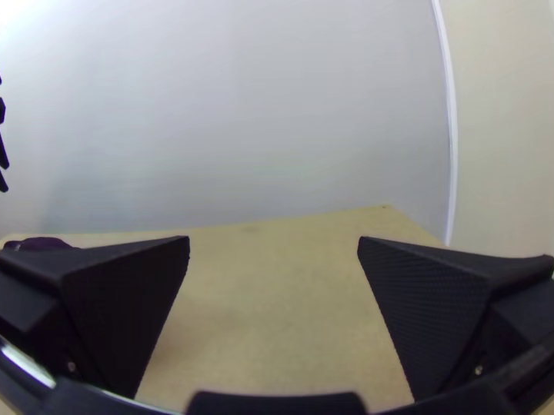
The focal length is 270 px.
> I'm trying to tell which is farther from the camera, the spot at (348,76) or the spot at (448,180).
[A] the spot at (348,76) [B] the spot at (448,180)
B
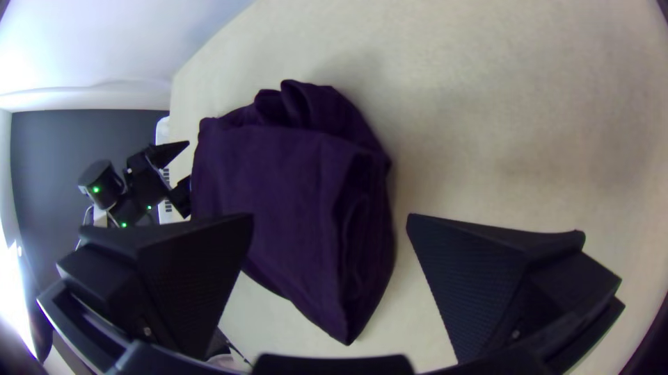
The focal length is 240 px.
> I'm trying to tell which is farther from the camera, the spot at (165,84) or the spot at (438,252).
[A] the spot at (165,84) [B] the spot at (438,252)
A
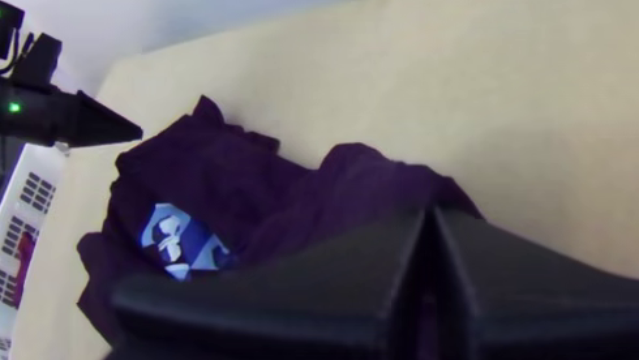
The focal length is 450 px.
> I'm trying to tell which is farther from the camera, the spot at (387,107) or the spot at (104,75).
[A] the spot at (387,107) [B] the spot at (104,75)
B
